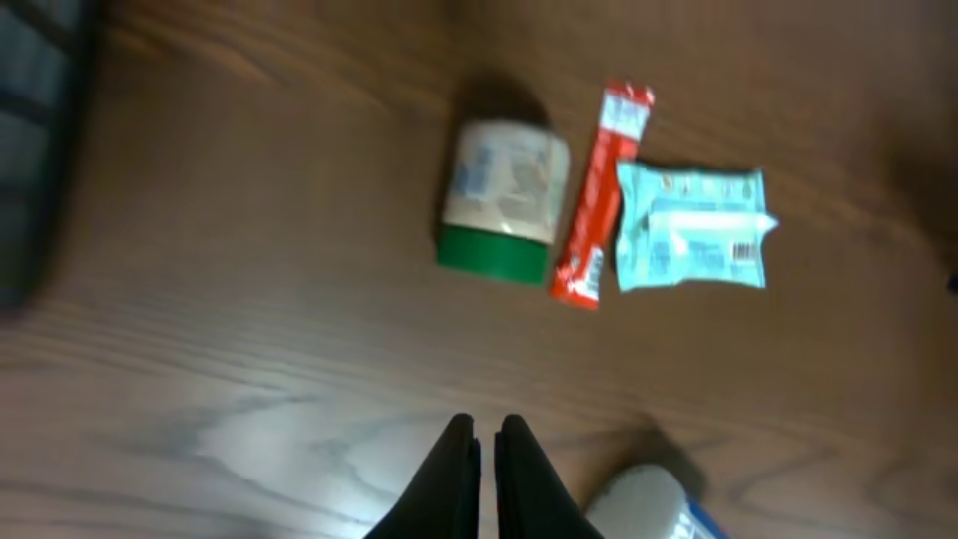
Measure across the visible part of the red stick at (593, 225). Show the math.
True size ≈ 16.2 cm
Edges: (572, 305), (632, 85)
Size in pixels = √((632 - 572)² + (305 - 85)²) = 228 px
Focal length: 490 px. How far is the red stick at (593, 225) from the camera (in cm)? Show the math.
Depth = focal length × true size / size in pixels = 490 × 16.2 / 228 = 34.8 cm
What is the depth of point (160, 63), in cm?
27.3
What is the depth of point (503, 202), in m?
0.256
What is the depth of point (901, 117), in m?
0.408
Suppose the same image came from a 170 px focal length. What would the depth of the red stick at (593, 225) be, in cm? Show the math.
Depth = focal length × true size / size in pixels = 170 × 16.2 / 228 = 12.1 cm
